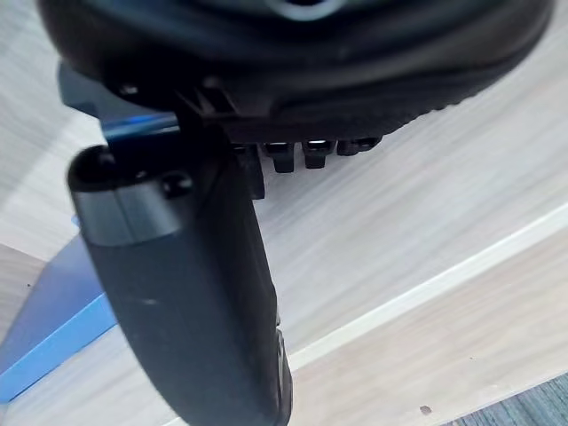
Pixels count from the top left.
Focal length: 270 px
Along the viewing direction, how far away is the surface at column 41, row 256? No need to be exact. about 18 in
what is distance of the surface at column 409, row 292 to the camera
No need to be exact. about 5 in
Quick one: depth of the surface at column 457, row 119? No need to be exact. about 6 in
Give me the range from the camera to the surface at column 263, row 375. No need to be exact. about 3 in
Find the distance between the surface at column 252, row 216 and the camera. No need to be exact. about 3 in
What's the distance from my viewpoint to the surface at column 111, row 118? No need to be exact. about 2 in
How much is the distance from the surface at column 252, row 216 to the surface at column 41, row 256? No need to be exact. about 23 in
